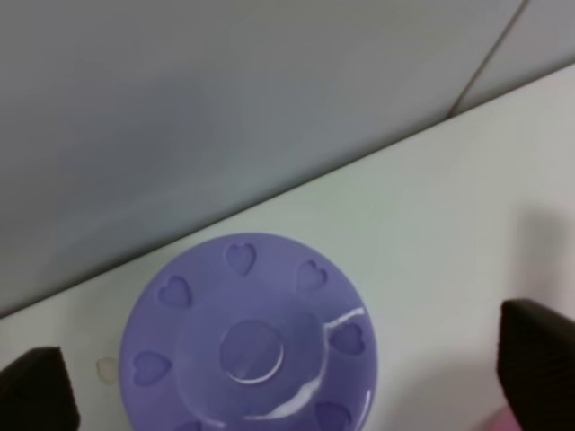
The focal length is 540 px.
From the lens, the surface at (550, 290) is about 0.22 m away.
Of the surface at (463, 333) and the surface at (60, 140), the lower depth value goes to the surface at (60, 140).
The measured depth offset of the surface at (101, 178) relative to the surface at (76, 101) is 0.04 m.
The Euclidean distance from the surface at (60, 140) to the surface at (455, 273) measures 0.15 m.
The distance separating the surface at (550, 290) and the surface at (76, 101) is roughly 0.19 m.
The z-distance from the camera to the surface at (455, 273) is 0.22 m.
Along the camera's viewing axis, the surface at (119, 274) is 0.20 m out.
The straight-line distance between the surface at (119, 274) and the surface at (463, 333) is 0.13 m.
